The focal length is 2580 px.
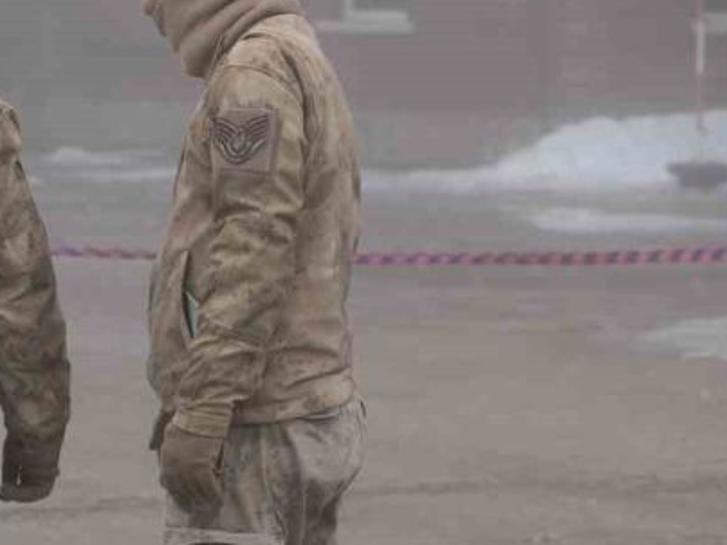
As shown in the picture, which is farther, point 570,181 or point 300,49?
point 570,181

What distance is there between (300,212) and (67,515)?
352 cm

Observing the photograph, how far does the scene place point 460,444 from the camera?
922 centimetres

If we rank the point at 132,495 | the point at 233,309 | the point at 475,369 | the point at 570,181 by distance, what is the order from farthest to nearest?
the point at 570,181 → the point at 475,369 → the point at 132,495 → the point at 233,309

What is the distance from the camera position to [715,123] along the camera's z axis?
2273cm

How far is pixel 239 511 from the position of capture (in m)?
4.46

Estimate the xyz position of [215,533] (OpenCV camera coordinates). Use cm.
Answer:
(-25, 45, 442)

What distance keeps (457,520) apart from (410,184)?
13752 millimetres

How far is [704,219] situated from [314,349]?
45.3 feet

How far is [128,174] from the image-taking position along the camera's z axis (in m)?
22.7

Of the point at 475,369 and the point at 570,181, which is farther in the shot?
the point at 570,181

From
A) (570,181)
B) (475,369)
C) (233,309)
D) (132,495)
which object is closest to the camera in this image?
(233,309)

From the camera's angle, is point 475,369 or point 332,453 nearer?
point 332,453

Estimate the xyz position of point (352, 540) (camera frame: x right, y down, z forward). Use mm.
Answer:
(-33, 786, 7608)

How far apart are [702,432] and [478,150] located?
14097mm

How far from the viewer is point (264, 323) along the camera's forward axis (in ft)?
14.4

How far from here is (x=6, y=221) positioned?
4371 mm

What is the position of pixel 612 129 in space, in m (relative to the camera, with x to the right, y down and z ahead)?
(2.18, -1.26, 22.76)

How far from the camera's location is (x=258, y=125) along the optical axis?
442cm

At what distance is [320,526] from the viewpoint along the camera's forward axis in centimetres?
461

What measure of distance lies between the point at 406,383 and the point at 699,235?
6.57m

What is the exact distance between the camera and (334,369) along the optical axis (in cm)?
460

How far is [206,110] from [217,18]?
0.76 ft
